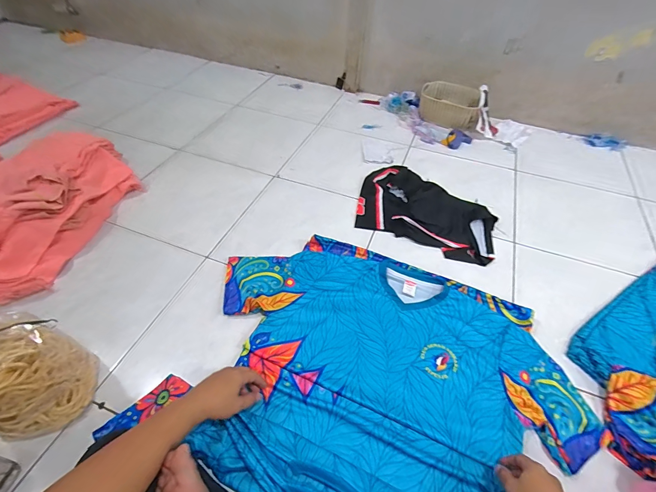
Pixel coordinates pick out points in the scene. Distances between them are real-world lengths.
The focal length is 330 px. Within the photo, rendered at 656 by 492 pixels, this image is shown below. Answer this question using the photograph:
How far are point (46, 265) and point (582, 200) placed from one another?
1654mm

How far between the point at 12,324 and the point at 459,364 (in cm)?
82.4

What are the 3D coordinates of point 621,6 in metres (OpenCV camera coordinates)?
(1.039, -0.849, 1.181)

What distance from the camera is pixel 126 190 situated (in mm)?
1060

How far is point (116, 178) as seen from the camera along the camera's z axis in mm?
1049

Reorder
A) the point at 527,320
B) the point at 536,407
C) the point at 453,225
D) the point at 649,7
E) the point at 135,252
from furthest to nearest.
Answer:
the point at 649,7
the point at 453,225
the point at 135,252
the point at 527,320
the point at 536,407

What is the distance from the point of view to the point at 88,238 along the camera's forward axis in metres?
0.94

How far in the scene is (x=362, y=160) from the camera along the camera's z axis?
1248 mm

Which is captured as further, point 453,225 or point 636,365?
point 453,225

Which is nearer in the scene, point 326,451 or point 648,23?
point 326,451

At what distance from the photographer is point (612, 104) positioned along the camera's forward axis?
1.37 m

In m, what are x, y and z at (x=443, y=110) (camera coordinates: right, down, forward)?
(0.511, -0.596, 1.466)

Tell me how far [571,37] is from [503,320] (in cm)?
121.9

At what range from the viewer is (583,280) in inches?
35.90

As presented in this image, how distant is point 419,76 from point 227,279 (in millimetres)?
1334

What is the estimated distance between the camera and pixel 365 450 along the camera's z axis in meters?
0.62

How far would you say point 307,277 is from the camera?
2.824 feet

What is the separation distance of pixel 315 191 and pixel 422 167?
42.6cm

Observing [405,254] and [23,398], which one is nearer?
[23,398]

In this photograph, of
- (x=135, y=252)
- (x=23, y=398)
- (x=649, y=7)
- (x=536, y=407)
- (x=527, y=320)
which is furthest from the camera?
(x=649, y=7)

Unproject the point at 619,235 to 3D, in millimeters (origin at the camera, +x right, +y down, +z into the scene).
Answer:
(916, -34, 1046)

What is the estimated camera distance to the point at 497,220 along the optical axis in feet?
3.42

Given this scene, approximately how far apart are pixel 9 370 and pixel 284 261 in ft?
1.83
